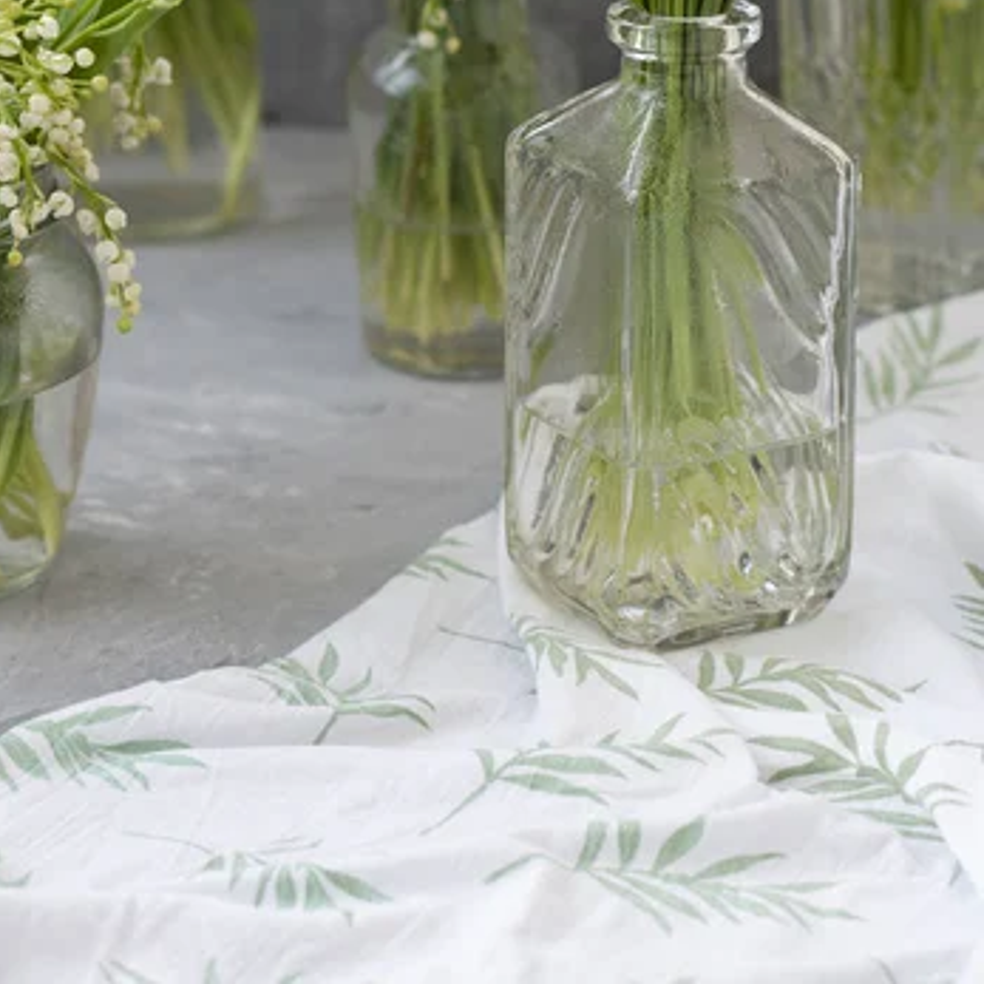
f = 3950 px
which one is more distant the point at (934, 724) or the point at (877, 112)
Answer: The point at (877, 112)
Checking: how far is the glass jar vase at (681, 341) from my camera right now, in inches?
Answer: 35.6 inches
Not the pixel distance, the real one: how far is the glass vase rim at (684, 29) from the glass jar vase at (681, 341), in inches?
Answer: 2.8 inches
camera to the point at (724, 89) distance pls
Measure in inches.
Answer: 35.5 inches
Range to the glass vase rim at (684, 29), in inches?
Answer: 35.2 inches
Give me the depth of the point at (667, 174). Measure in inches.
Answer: 35.4 inches
